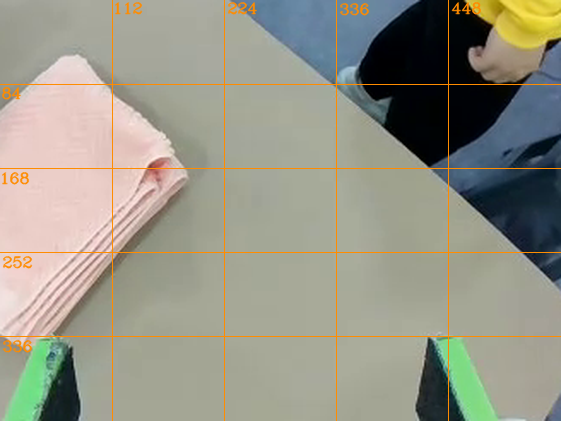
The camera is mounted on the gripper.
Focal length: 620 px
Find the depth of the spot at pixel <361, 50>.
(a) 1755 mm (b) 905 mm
(a)

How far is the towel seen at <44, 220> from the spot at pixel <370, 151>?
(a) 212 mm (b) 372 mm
(b)

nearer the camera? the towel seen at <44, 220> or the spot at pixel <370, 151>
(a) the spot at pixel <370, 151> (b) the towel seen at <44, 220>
(b)

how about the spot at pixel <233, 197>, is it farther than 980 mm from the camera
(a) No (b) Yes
(a)

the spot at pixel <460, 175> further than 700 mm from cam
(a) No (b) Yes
(b)

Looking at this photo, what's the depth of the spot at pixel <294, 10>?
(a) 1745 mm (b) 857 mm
(a)

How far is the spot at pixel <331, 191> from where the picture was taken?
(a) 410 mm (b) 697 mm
(b)

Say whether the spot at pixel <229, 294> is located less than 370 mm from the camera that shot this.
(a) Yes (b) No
(b)

